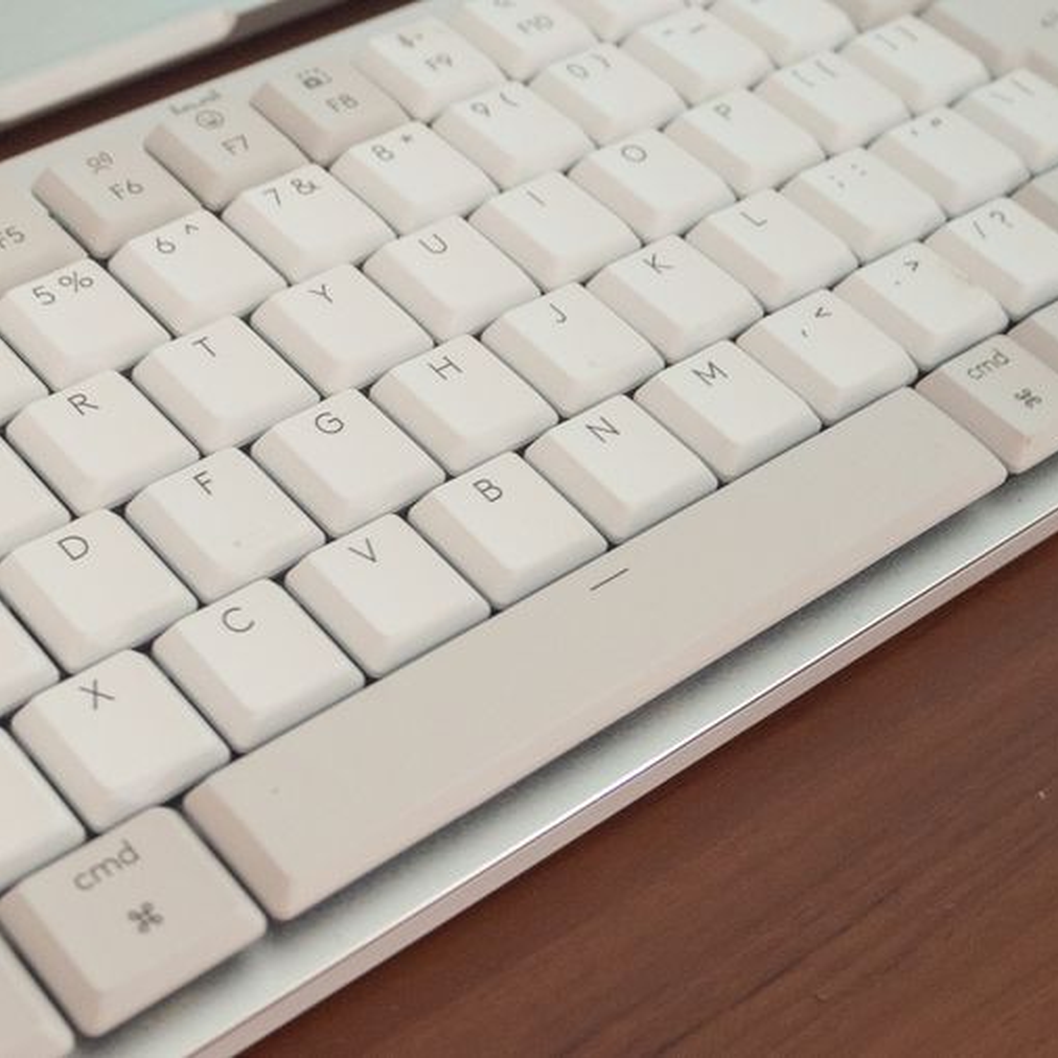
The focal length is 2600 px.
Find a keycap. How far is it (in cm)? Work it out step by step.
Location: (584, 672)
Edges: (231, 860), (960, 431)
Span in pixels = √((960 - 231)² + (860 - 431)²) = 846 px
Real span ≈ 9.1 cm
Depth = focal length · real span / span in pixels = 2600 · 9.1 / 846 = 28.0 cm
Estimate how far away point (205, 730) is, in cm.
27.0
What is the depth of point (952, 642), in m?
0.304
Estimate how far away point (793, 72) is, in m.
0.349
